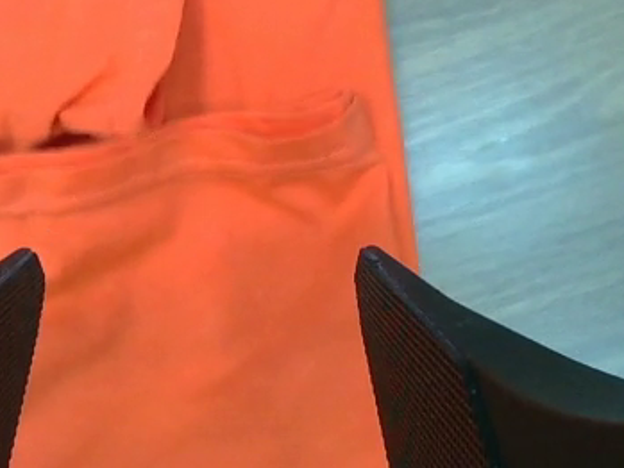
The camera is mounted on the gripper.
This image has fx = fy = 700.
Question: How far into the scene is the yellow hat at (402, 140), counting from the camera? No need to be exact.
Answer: No yellow hat visible.

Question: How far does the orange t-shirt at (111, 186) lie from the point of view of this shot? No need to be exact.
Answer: 234 mm.

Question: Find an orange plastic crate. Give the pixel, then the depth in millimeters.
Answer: Not visible.

